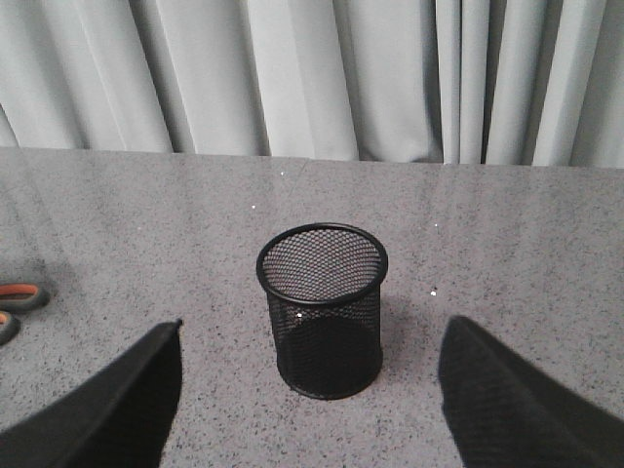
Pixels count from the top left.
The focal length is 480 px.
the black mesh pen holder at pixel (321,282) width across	7 centimetres
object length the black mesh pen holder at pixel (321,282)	13 centimetres
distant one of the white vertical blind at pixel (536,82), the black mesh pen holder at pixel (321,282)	the white vertical blind
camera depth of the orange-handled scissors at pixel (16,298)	46 centimetres
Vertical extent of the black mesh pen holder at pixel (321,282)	9 centimetres
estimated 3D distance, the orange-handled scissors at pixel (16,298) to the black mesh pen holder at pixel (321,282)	30 centimetres
